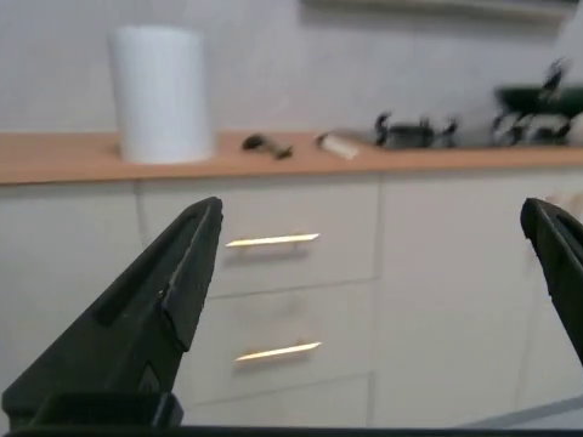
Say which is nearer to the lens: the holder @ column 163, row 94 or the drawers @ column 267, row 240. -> the holder
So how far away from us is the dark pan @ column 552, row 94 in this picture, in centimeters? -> 85.1 cm
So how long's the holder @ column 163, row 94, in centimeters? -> 19.0 cm
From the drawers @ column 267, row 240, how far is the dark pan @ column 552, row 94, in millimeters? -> 669 mm
